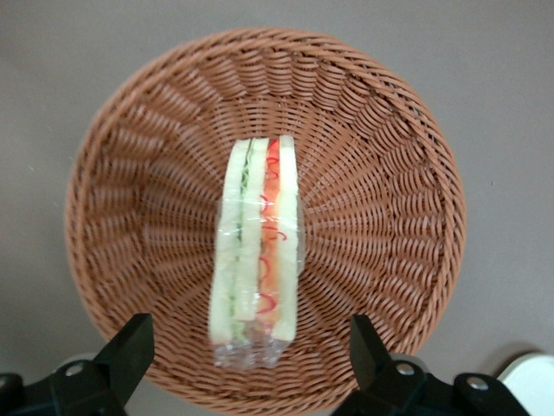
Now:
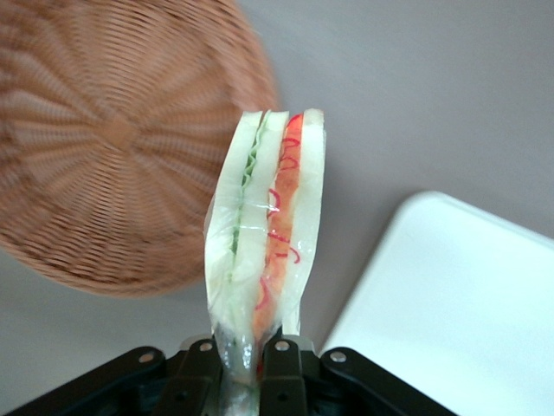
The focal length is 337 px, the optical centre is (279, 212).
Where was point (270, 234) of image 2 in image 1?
moved
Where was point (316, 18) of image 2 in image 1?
[483, 171]
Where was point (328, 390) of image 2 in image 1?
on the gripper
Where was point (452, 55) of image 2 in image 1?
out of view
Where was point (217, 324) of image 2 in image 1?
on the gripper
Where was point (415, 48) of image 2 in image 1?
out of view
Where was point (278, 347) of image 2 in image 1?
on the gripper
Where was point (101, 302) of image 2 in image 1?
[163, 395]
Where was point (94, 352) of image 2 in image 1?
out of view
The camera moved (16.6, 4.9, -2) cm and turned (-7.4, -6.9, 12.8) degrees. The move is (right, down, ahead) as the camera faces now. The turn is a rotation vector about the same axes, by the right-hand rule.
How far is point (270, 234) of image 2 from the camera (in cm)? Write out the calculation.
Match in image 1: it moved, so can't triangulate
Depth ≈ 14.0 cm
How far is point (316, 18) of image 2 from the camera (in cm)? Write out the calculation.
Match in image 1: (483, 171)
Lens distortion: small
Corrected for the turn = (483, 171) rotated by (7.4, 6.9, -12.8) degrees = (530, 65)
Parallax in x = 530 - 316 = 214 px
Pixels from centre = 530 - 279 = 251 px
Depth = (focal length × move right - pixels from centre × move ahead) / parallax = (337 × 16.6 - 251 × (-2)) / 214 = (5594.2 - (-502)) / 214 = 6096.2 / 214 = 28.5 cm
